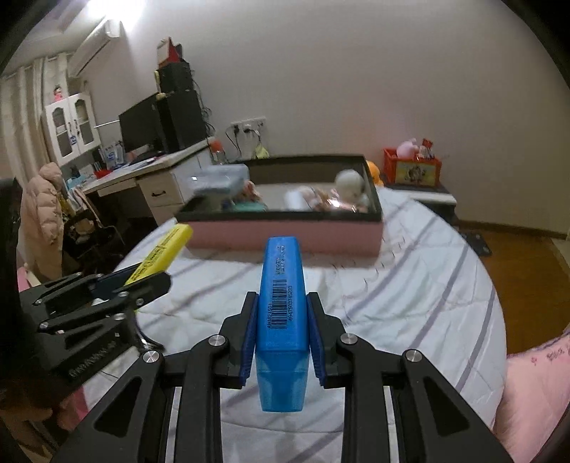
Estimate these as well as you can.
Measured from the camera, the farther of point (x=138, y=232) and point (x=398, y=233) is point (x=138, y=232).
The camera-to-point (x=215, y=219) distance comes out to 0.27m.
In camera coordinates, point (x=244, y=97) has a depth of 1.15m.
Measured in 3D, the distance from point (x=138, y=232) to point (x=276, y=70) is 1.97m.
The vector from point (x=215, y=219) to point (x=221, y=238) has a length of 0.03m.
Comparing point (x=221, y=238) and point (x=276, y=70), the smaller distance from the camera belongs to point (x=221, y=238).
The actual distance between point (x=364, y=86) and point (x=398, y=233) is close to 1.17m.
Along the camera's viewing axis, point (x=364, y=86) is 0.95m out.
